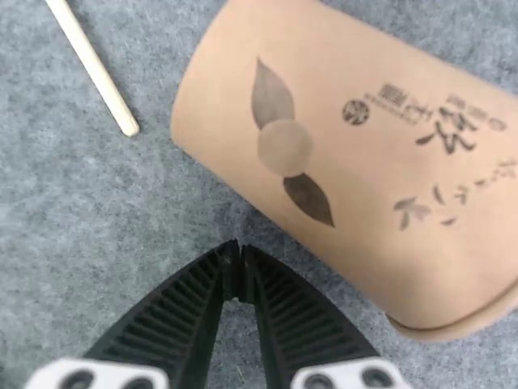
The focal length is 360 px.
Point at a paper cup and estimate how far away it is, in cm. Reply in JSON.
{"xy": [348, 162], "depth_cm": 8.0}
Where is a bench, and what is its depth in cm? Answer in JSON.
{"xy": [72, 244], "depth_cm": 12.5}
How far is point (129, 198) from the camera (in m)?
0.128
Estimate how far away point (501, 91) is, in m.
0.083
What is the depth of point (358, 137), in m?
0.079
